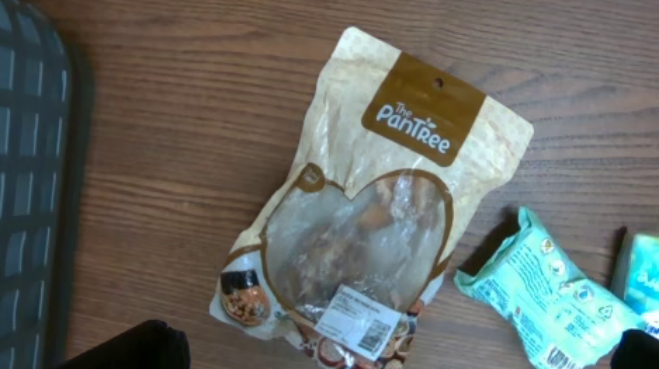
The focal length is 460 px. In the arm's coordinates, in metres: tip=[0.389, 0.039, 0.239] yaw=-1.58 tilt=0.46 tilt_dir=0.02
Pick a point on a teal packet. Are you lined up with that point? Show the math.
Teal packet: at (569, 319)
Spot straight below the gripper: (398, 237)
Gap right in the image ≈ 0.118 m
Gap up in the image ≈ -0.055 m
Image right, in the arm's axes = (cos(yaw), sin(yaw)) = (cos(-1.58), sin(-1.58)) = (-0.009, -1.000)
Image up, in the arm's axes = (-sin(yaw), cos(yaw)) = (1.000, -0.009)
Move = gap right × image right + gap up × image up = 0.118 × (-0.009, -1.000) + (-0.055) × (1.000, -0.009) = (-0.056, -0.118) m
Goal = tip + move = (0.389, 0.039) + (-0.056, -0.118) = (0.333, -0.079) m
Length of the move = √((-0.056)² + (-0.118)²) = 0.131 m
Lined up (within 0.02 m)? 0.131 ≥ 0.02, so no
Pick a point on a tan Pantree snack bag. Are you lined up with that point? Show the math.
Tan Pantree snack bag: at (413, 143)
Spot straight below the gripper: (398, 237)
Gap right in the image ≈ 0.010 m
Gap up in the image ≈ 0.063 m
Image right, in the arm's axes = (cos(yaw), sin(yaw)) = (cos(-1.58), sin(-1.58)) = (-0.009, -1.000)
Image up, in the arm's axes = (-sin(yaw), cos(yaw)) = (1.000, -0.009)
Move = gap right × image right + gap up × image up = 0.010 × (-0.009, -1.000) + 0.063 × (1.000, -0.009) = (0.063, -0.011) m
Goal = tip + move = (0.389, 0.039) + (0.063, -0.011) = (0.452, 0.028) m
Length of the move = √(0.063² + (-0.011)²) = 0.064 m
Lined up (within 0.02 m)? 0.064 ≥ 0.02, so no
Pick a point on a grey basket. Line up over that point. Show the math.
Grey basket: at (7, 73)
Spot straight below the gripper: (398, 237)
Gap right in the image ≈ -0.216 m
Gap up in the image ≈ 0.095 m
Image right, in the arm's axes = (cos(yaw), sin(yaw)) = (cos(-1.58), sin(-1.58)) = (-0.009, -1.000)
Image up, in the arm's axes = (-sin(yaw), cos(yaw)) = (1.000, -0.009)
Move = gap right × image right + gap up × image up = -0.216 × (-0.009, -1.000) + 0.095 × (1.000, -0.009) = (0.097, 0.215) m
Goal = tip + move = (0.389, 0.039) + (0.097, 0.215) = (0.486, 0.254) m
Length of the move = √(0.097² + 0.215²) = 0.236 m
Lined up before moving (within 0.02 m)? 0.236 ≥ 0.02, so no
